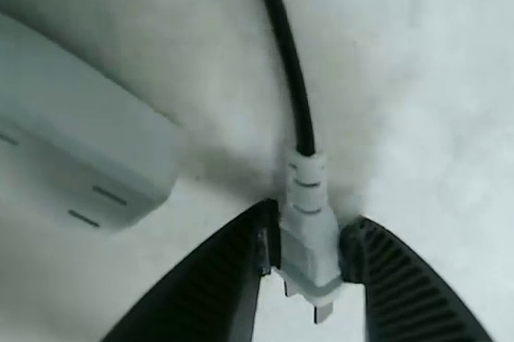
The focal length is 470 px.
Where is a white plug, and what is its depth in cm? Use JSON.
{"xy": [310, 271], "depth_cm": 12.5}
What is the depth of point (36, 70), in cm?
8.8
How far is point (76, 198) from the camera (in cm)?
9.8
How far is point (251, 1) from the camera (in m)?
0.092
